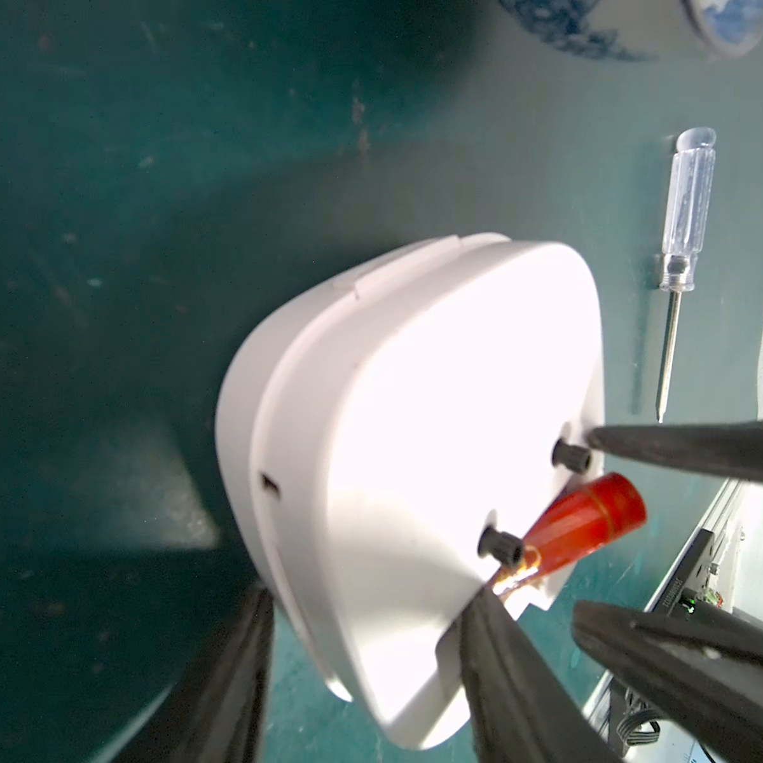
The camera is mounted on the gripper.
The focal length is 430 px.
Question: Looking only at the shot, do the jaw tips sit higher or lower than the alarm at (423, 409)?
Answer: lower

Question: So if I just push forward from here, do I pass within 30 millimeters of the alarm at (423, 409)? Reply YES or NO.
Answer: NO

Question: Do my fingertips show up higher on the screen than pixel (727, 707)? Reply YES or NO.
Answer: YES

